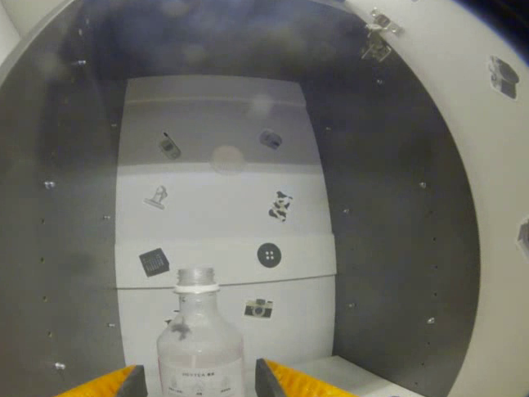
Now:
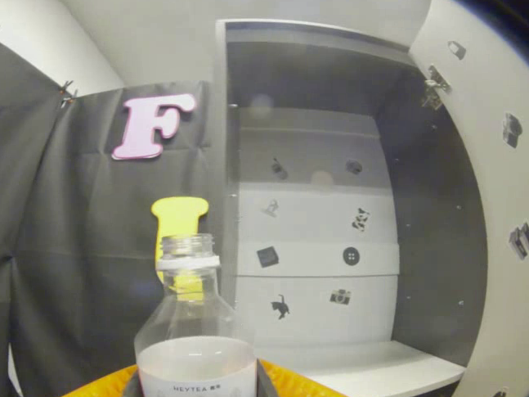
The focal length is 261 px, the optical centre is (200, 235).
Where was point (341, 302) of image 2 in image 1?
[260, 315]
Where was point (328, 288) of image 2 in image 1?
[241, 298]
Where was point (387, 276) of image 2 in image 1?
[320, 277]
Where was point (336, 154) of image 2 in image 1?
[246, 125]
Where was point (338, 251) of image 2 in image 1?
[250, 249]
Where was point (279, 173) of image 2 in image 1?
[170, 152]
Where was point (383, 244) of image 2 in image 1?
[313, 236]
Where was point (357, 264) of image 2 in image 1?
[278, 265]
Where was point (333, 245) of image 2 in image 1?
[243, 241]
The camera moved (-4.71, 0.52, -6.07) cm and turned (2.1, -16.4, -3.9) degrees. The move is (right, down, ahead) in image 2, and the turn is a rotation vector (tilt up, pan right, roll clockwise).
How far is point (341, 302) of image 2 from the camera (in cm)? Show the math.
Match in image 1: (260, 315)
Lens distortion: too large to triangulate
Depth ≈ 22.6 cm
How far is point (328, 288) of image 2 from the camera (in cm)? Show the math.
Match in image 1: (241, 298)
Lens distortion: too large to triangulate
Depth ≈ 23.1 cm
